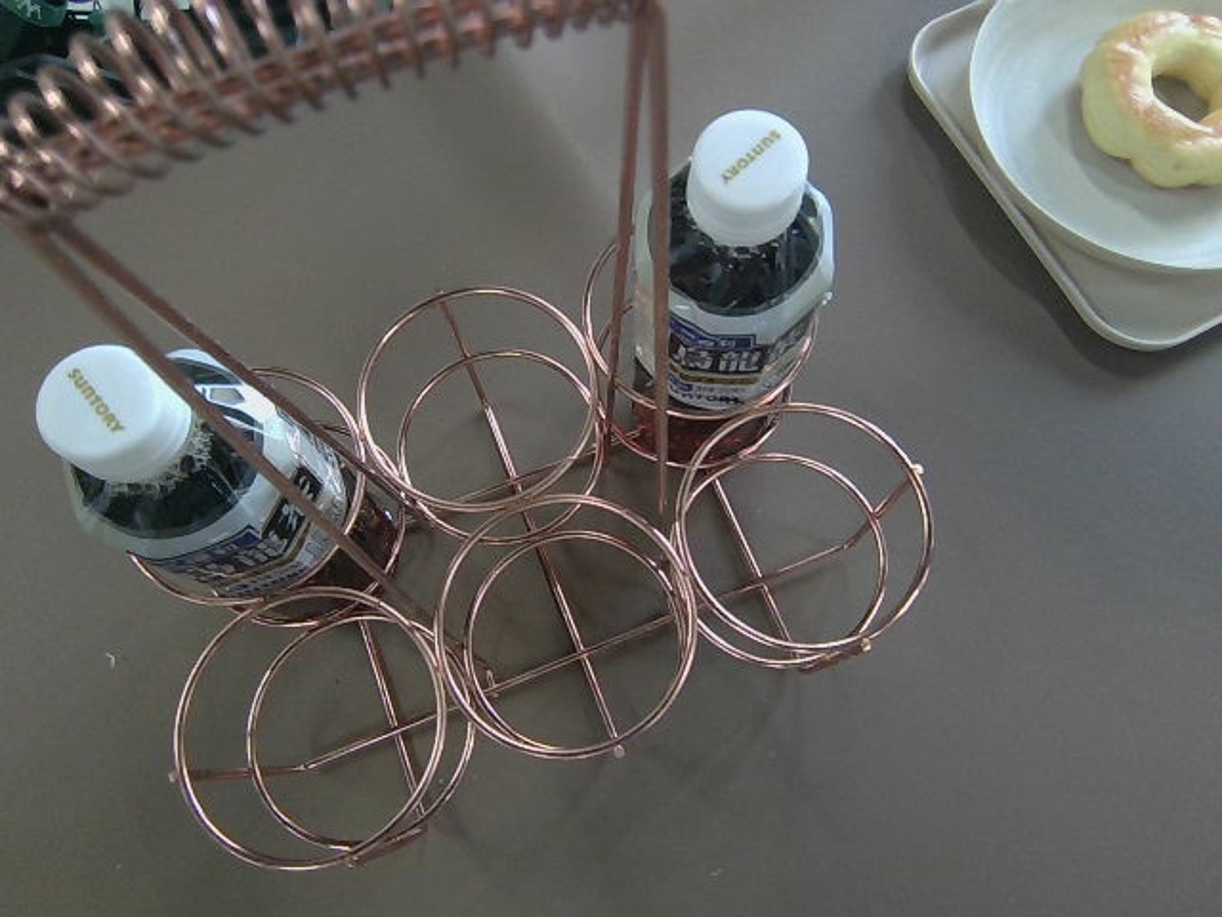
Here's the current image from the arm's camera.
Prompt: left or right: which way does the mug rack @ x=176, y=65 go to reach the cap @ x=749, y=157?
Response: right

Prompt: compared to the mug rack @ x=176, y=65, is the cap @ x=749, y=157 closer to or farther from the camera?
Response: farther

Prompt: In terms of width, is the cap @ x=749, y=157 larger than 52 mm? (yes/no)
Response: No.

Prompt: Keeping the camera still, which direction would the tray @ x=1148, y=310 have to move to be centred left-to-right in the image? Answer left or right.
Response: left

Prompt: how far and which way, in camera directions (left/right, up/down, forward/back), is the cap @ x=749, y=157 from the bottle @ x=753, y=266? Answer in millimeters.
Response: 5 left, then 22 up, then 25 back

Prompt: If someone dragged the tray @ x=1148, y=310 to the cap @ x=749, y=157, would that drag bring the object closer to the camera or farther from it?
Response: closer

